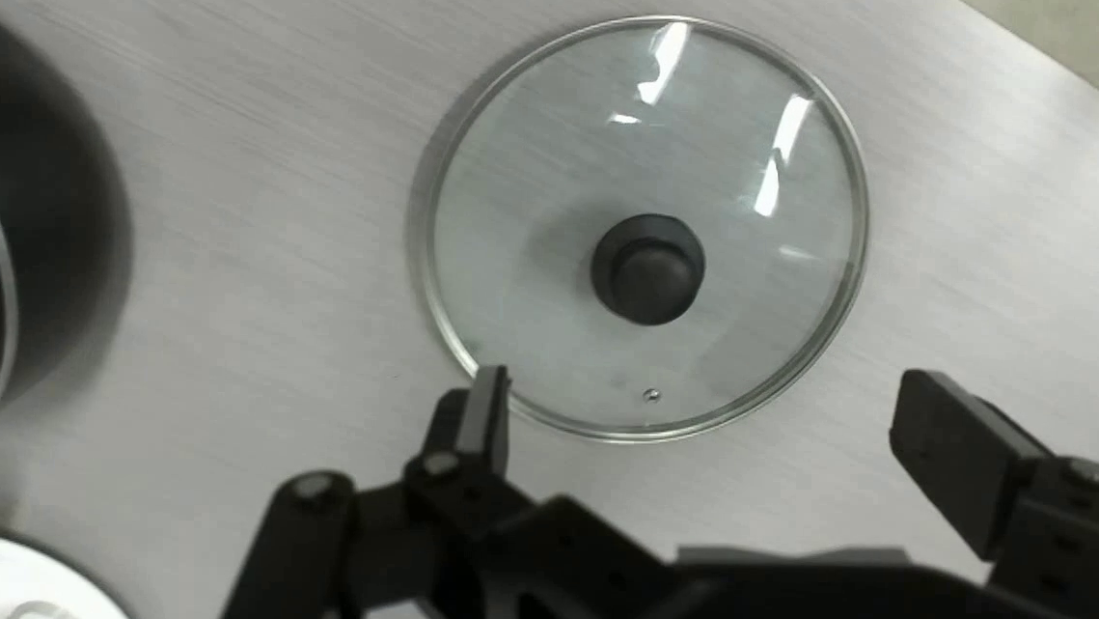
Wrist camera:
**Question:** is the lid near x=647, y=228 over 500 millimetres wide
(Y/N)
**Answer:** N.

